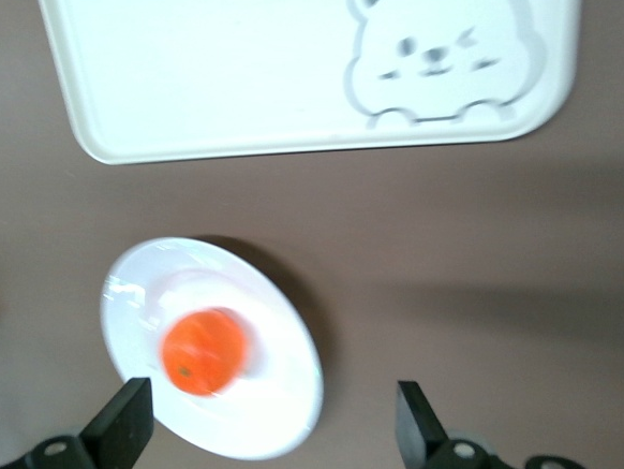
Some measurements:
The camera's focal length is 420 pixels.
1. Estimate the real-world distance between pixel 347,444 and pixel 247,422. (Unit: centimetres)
9.7 centimetres
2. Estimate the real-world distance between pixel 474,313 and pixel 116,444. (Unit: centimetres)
25.2 centimetres
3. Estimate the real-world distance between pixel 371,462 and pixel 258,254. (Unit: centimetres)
21.7 centimetres
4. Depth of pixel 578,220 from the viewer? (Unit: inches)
10.2 inches
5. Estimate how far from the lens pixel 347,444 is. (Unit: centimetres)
38.0 centimetres
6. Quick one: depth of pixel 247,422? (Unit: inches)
15.4 inches
